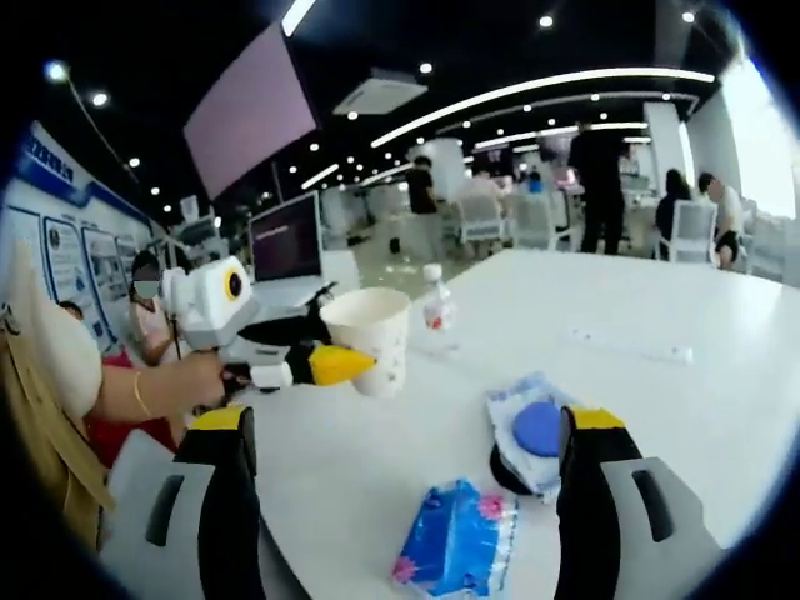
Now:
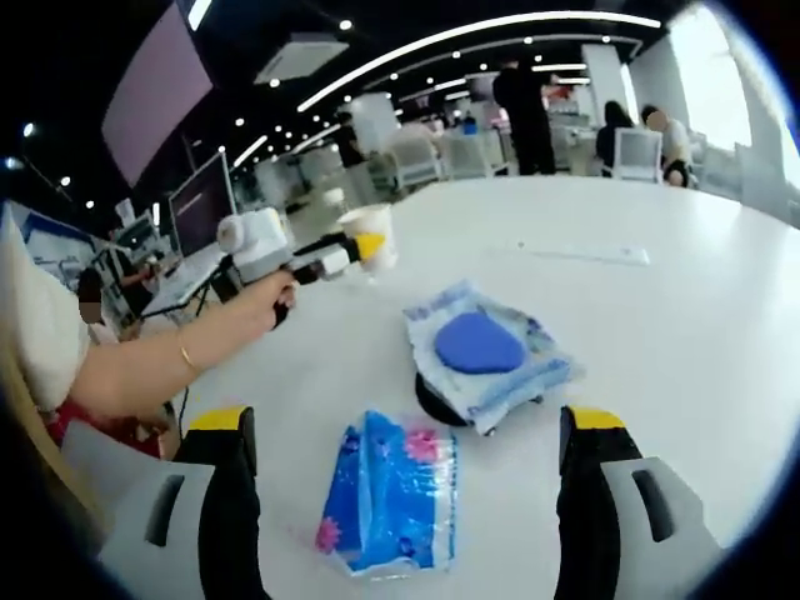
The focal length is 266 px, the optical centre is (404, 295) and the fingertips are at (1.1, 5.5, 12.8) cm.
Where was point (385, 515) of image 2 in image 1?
[458, 558]
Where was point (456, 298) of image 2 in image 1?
[531, 386]
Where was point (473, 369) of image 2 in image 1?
[543, 453]
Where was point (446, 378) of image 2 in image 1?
[522, 457]
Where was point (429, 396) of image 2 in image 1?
[502, 470]
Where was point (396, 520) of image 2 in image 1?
[465, 562]
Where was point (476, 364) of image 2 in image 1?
[546, 449]
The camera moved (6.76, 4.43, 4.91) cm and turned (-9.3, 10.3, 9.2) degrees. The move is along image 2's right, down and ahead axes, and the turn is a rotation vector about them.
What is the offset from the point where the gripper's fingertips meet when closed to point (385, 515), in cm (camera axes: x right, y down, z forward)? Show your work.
Same point in image 1: (458, 558)
Lens distortion: too large to triangulate
Estimated depth ≈ 14.0 cm
Right of the camera ≈ -1.4 cm
Down from the camera ≈ 15.7 cm
From the fingertips = (right, down, depth) − fingertips = (-1.4, 15.7, 14.0) − (1.1, 5.5, 12.8) = (-2.5, 10.2, 1.2) cm
Between the fingers? no
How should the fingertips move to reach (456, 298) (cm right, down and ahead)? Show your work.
Same point in image 1: (531, 386)
Lens distortion: too large to triangulate
Estimated depth ≈ 33.4 cm
Right of the camera = (x − centre x) × depth ÷ focal length = (456 − 404) × 33.4 ÷ 266 = 6.5 cm
Down from the camera = (y − centre y) × depth ÷ focal length = (298 − 295) × 33.4 ÷ 266 = 0.4 cm
From the fingertips = (right, down, depth) − fingertips = (6.5, 0.4, 33.4) − (1.1, 5.5, 12.8) = (5.4, -5.1, 20.6) cm
Between the fingers? no
